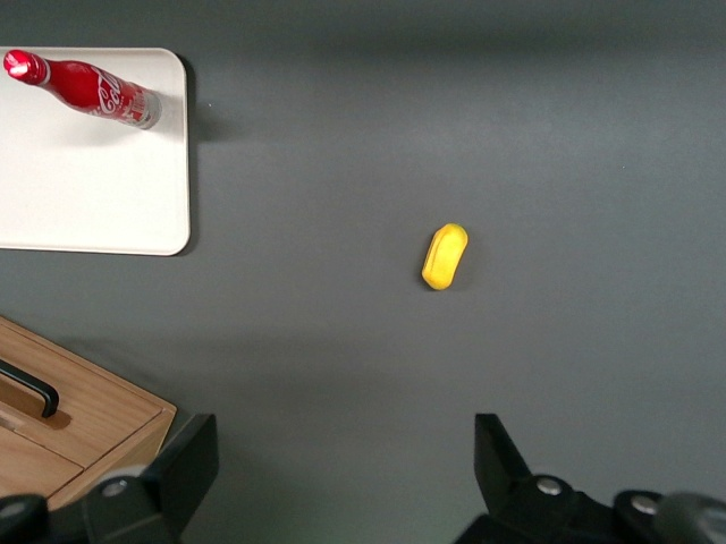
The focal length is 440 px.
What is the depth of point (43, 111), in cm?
57.9
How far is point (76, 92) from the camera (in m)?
0.45
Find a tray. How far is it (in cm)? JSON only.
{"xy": [101, 194], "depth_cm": 59.0}
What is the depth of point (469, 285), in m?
0.58
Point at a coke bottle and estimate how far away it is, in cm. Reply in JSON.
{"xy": [83, 88], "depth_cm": 45.1}
